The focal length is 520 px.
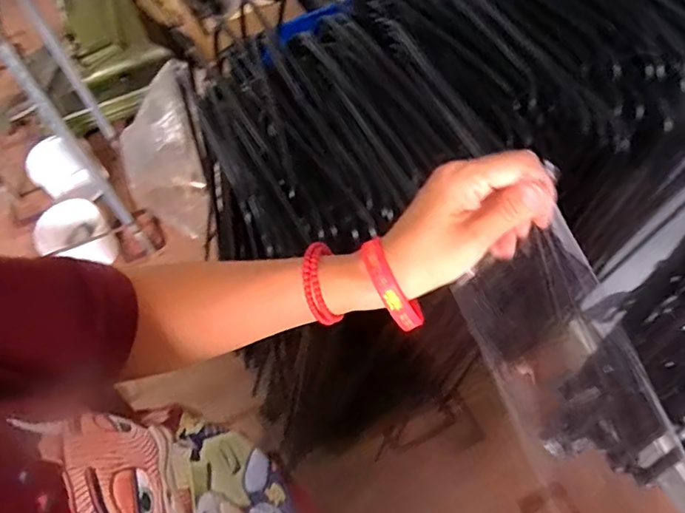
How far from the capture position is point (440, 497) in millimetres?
1215

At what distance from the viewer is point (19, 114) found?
1.721 metres

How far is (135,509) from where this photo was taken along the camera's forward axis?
0.748 ft

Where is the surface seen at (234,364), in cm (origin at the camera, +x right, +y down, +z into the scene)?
(-27.5, 27.7, 133.7)

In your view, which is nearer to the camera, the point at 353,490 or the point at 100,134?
the point at 353,490

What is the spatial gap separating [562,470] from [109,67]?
174.8 centimetres

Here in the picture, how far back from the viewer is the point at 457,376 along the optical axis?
1.265 meters

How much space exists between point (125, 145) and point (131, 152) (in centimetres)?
2.7

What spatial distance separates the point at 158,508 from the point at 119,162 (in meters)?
1.691

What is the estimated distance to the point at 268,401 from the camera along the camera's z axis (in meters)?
1.334

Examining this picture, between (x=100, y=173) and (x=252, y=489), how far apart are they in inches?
59.28

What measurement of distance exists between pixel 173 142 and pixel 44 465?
1.356 metres

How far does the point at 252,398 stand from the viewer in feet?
4.420

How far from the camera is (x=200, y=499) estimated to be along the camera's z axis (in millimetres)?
291

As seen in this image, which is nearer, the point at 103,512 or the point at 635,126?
the point at 103,512

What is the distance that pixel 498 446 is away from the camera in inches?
47.64

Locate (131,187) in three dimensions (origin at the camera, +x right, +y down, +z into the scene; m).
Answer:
(-0.663, -0.217, 1.646)

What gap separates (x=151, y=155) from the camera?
1513 mm

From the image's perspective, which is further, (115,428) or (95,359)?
(95,359)

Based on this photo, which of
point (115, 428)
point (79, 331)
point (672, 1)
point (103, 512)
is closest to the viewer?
point (103, 512)

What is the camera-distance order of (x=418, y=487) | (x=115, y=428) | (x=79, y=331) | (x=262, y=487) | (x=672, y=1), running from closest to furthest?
(x=115, y=428) → (x=79, y=331) → (x=262, y=487) → (x=672, y=1) → (x=418, y=487)

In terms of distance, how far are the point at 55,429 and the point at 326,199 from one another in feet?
1.433

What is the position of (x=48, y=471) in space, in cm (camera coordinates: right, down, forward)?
(-11.4, 8.4, 20.3)
